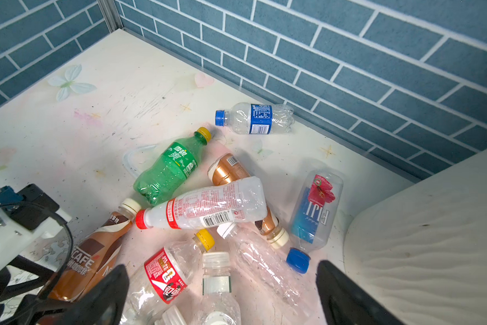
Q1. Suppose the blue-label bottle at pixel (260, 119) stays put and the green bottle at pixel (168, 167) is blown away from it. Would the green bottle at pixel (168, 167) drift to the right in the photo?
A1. no

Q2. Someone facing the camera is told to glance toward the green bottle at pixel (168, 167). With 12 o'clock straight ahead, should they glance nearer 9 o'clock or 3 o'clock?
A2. 3 o'clock

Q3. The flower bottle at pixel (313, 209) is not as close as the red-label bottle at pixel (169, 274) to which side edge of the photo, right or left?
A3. left

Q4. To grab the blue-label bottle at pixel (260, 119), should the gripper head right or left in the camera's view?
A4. right

